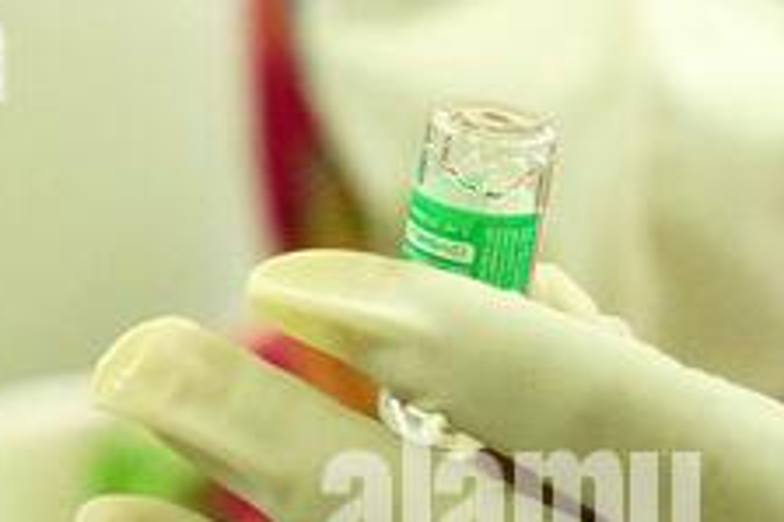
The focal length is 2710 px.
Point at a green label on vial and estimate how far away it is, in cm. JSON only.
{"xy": [470, 243], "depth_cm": 44.9}
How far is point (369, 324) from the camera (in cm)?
44.3
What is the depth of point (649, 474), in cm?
45.2
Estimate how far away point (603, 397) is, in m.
0.45
